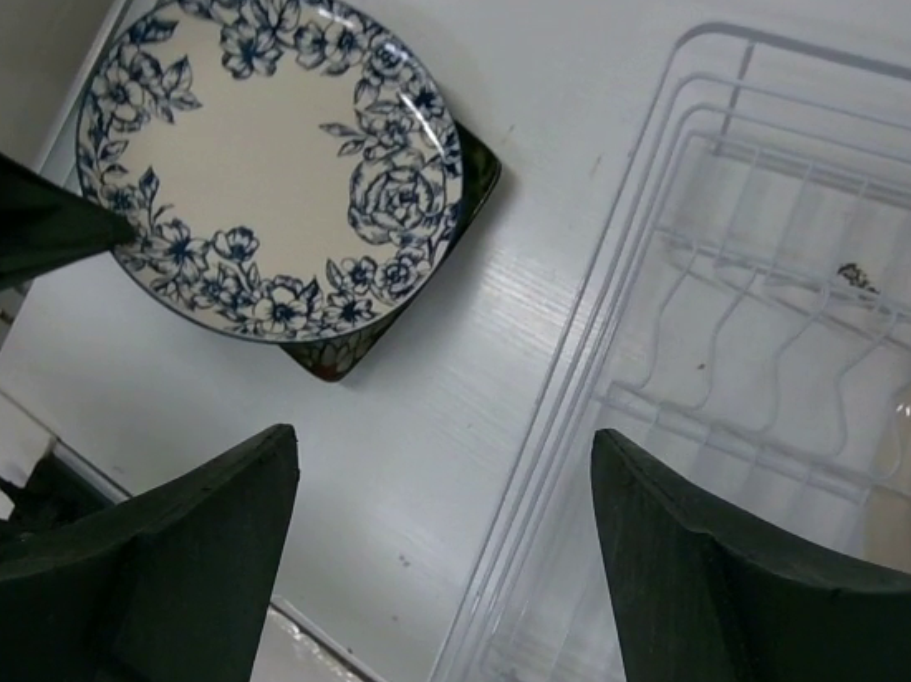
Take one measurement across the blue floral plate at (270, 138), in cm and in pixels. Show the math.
Real span ≈ 19.1 cm
Edge pixels: (138, 231), (433, 80)
Span in the image = √((433 - 138)² + (231 - 80)²) = 331 px
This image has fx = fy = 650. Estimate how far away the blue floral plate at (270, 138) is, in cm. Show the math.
Distance from the camera = focal length · real span / span in the image = 650 · 19.1 / 331 = 37.5 cm
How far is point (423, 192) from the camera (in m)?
0.399
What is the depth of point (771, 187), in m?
0.398
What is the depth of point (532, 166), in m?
0.435
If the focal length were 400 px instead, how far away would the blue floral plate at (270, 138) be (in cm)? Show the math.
Distance from the camera = focal length · real span / span in the image = 400 · 19.1 / 331 = 23.1 cm
